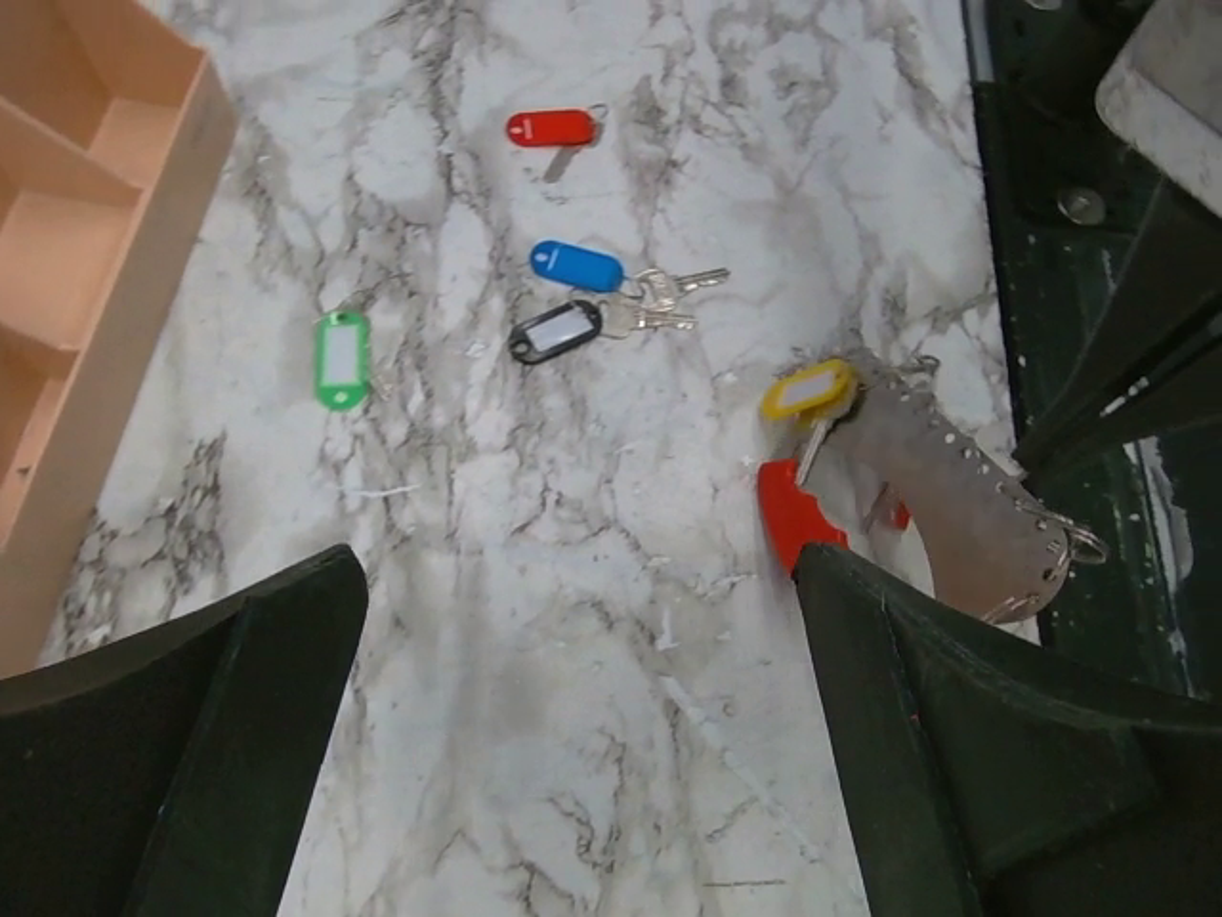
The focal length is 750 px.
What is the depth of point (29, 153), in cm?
29.8
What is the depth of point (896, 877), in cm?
10.2
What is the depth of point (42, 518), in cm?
27.2
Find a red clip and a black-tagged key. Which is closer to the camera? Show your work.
Red clip: at (566, 125), depth ~ 40.4 cm
Black-tagged key: at (562, 329), depth ~ 36.0 cm
Comparison: 36.0 < 40.4
Closer: black-tagged key
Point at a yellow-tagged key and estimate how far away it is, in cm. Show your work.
Position in the image: (816, 390)
Edges: (799, 371), (816, 415)
Apparent size = sqrt((816 - 799)**2 + (415 - 371)**2) = 47 px
Physical size ~ 2.2 cm
Distance = focal length * physical size / apparent size = 750 * 2.2 / 47 = 35.1 cm
